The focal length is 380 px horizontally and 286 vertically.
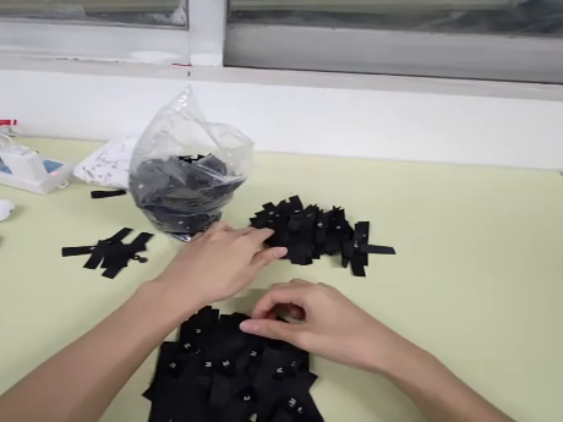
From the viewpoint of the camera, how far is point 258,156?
643 mm

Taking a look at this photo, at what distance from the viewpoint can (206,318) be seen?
1.215 feet

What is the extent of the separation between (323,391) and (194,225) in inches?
10.05

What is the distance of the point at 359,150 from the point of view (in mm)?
669

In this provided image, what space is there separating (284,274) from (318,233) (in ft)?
0.266

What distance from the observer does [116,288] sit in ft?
1.279

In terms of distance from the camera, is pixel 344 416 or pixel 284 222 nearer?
pixel 344 416

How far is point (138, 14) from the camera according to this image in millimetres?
521

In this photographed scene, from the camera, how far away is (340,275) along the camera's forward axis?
1.469ft

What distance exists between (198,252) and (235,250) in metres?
0.036

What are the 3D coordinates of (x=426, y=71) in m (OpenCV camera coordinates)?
(0.211, -0.276, 0.621)

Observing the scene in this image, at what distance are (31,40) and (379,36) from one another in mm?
520

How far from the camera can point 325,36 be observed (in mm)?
594

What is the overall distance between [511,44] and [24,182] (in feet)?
2.393

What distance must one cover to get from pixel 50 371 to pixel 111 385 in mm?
45

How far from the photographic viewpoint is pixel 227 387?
0.312 meters

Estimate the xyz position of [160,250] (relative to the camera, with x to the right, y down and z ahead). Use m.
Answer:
(-0.145, 0.062, 0.438)

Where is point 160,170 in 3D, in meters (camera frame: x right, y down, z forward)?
(-0.121, -0.054, 0.368)

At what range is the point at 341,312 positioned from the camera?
0.332 meters
